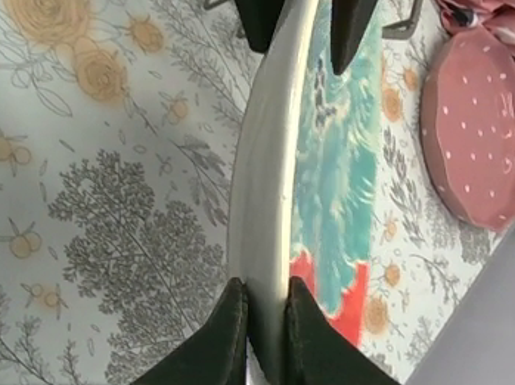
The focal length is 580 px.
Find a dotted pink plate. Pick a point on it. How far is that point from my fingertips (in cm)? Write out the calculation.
Where the fingertips would meet: at (271, 290), depth: about 14.9 cm
Dotted pink plate: at (474, 105), depth: about 56.7 cm
Forward = object depth - fingertip depth = 56.7 - 14.9 = 41.8 cm
Right of the fingertips: about 19.5 cm
Down from the fingertips: about -12.8 cm
Distance = sqrt(forward^2 + right^2 + down^2) = sqrt(41.8^2 + 19.5^2 + (-12.8)^2) = 47.9 cm
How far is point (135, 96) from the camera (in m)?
0.321
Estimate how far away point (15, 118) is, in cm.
27.6
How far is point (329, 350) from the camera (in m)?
0.095
